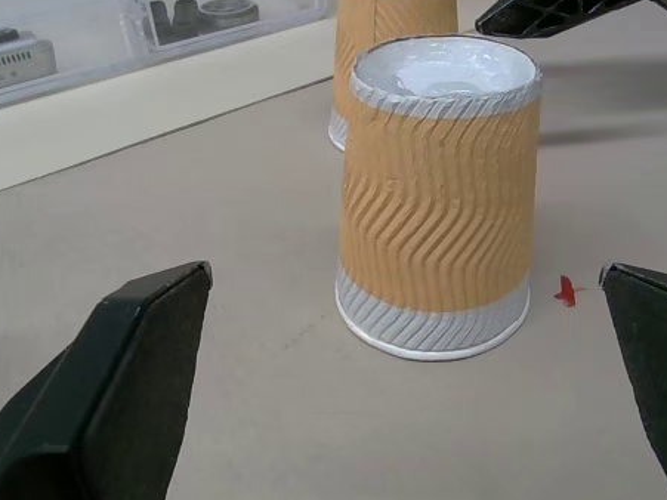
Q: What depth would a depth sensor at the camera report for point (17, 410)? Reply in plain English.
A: Approximately 64 millimetres.
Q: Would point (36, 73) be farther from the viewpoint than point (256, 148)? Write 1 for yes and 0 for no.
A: 1
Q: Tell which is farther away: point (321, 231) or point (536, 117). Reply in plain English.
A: Point (321, 231) sits farther back.
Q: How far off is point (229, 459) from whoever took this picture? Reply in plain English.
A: 169 millimetres.
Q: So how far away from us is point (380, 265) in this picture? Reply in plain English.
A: Somewhere near 182 millimetres.
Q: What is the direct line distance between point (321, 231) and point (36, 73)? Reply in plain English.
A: Straight line: 246 millimetres.
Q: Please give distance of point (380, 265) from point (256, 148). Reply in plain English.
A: Roughly 153 millimetres in a straight line.
